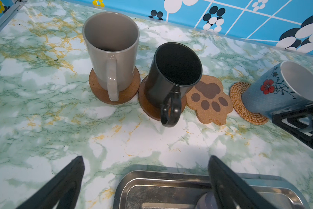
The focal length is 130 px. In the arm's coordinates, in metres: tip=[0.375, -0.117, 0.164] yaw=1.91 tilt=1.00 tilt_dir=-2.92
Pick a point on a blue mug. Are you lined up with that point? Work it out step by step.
Blue mug: pixel (272, 93)
Going straight down, the gripper lands at: (128, 166)
Error right in the picture ≈ 0.259 m
Error up in the picture ≈ 0.110 m
Picture right, in the arm's axes = (cos(yaw), sin(yaw)) = (cos(1.91), sin(1.91)) = (-0.333, 0.943)
Picture up, in the arm's axes = (-sin(yaw), cos(yaw)) = (-0.943, -0.333)
Move = error right × picture right + error up × picture up = 0.259 × (-0.333, 0.943) + 0.110 × (-0.943, -0.333) = (-0.190, 0.208) m
New position = tip + move = (0.375, -0.117) + (-0.190, 0.208) = (0.185, 0.091) m
Distance to move = √((-0.190)² + 0.208²) = 0.282 m
Lined up (within 0.02 m)? 0.282 ≥ 0.02, so no
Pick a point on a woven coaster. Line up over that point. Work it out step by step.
Woven coaster: pixel (240, 104)
Going straight down, the gripper lands at: (128, 166)
Error right in the picture ≈ 0.264 m
Error up in the picture ≈ 0.121 m
Picture right, in the arm's axes = (cos(yaw), sin(yaw)) = (cos(1.91), sin(1.91)) = (-0.333, 0.943)
Picture up, in the arm's axes = (-sin(yaw), cos(yaw)) = (-0.943, -0.333)
Move = error right × picture right + error up × picture up = 0.264 × (-0.333, 0.943) + 0.121 × (-0.943, -0.333) = (-0.202, 0.209) m
New position = tip + move = (0.375, -0.117) + (-0.202, 0.209) = (0.173, 0.092) m
Distance to move = √((-0.202)² + 0.209²) = 0.291 m
Lined up before the move (within 0.02 m)? 0.291 ≥ 0.02, so no
